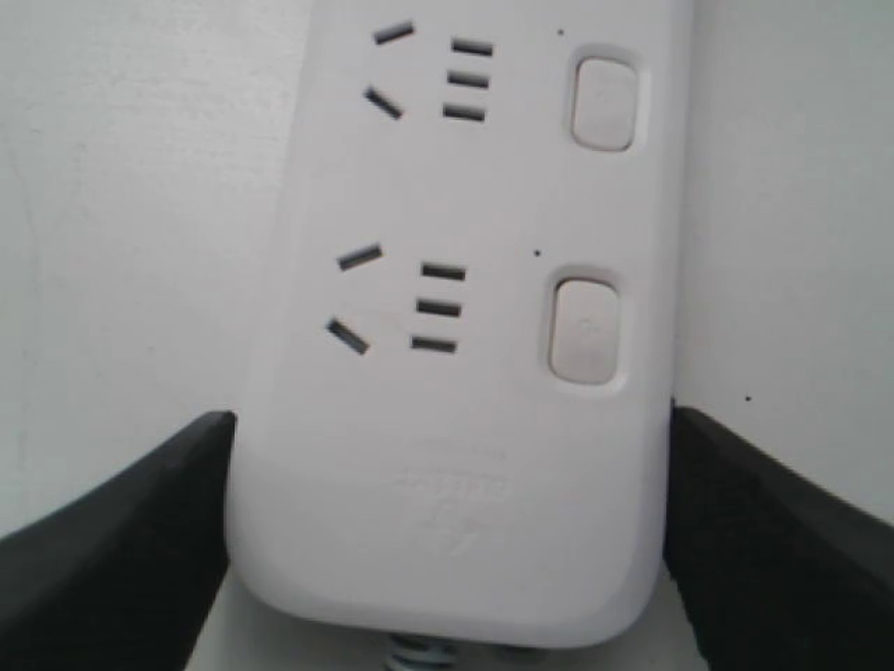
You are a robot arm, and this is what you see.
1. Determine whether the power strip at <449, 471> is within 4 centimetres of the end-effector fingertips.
yep
